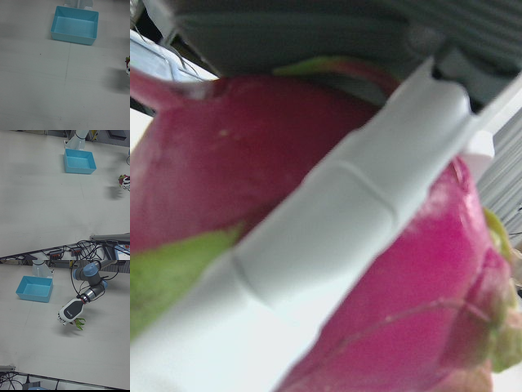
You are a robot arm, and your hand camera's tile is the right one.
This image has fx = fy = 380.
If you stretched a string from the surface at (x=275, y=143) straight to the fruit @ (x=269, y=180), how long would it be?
about 0.4 inches
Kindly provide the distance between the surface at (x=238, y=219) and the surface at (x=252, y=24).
about 1.7 inches
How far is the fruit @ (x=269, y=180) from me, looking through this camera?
about 3.3 inches
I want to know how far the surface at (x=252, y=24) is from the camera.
about 3.3 inches
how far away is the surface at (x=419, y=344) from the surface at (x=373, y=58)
about 2.7 inches
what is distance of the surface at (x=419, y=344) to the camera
about 3.5 inches
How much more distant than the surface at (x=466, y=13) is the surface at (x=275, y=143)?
about 1.0 inches
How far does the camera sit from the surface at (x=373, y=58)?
about 3.6 inches
